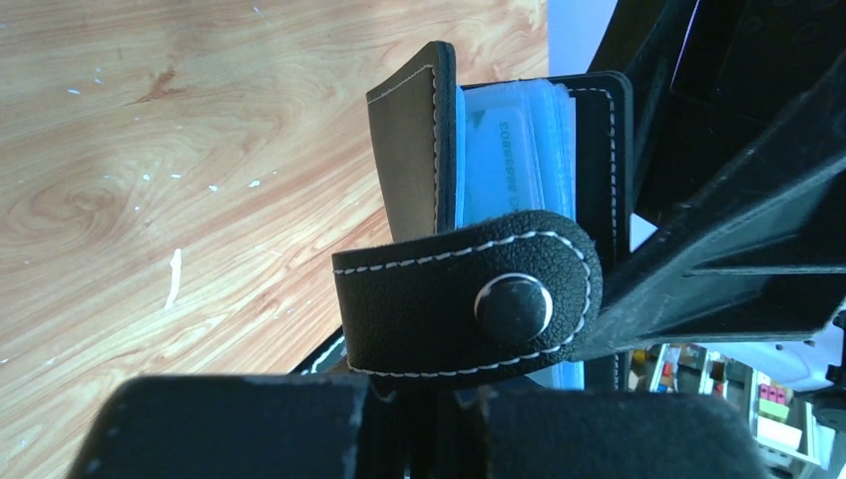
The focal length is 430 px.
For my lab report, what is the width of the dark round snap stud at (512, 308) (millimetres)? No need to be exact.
12 mm
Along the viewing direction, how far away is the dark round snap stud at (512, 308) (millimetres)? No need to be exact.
68 mm
